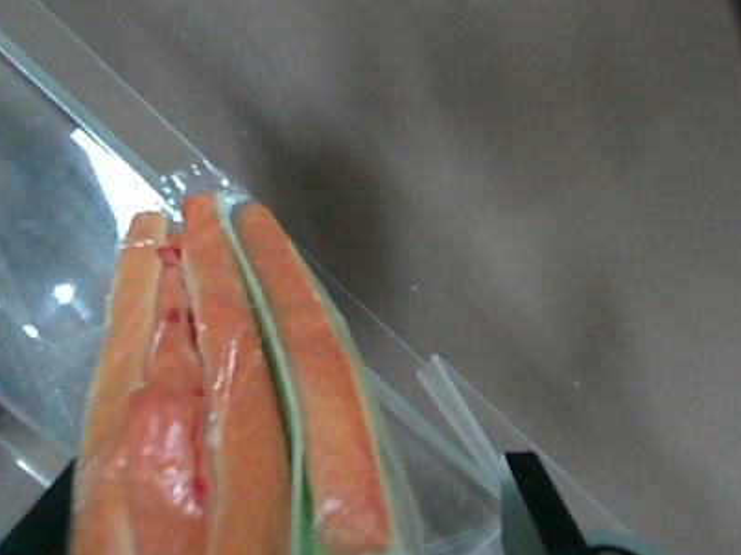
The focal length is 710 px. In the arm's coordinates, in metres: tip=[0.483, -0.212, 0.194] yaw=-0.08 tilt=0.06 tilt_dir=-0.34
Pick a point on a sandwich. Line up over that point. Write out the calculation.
Sandwich: at (242, 439)
Going straight down, the gripper lands at: (313, 464)
Error right in the picture ≈ -0.012 m
Error up in the picture ≈ 0.018 m
Picture right, in the arm's axes = (cos(yaw), sin(yaw)) = (cos(-0.08), sin(-0.08)) = (0.997, -0.080)
Picture up, in the arm's axes = (-sin(yaw), cos(yaw)) = (0.080, 0.997)
Move = error right * picture right + error up * picture up = -0.012 * (0.997, -0.080) + 0.018 * (0.080, 0.997) = (-0.011, 0.019) m
New position = tip + move = (0.483, -0.212) + (-0.011, 0.019) = (0.472, -0.193) m
Length of the move = sqrt((-0.011)^2 + 0.019^2) = 0.022 m
Lined up to begin with (within 0.02 m)? 0.022 >= 0.02, so no
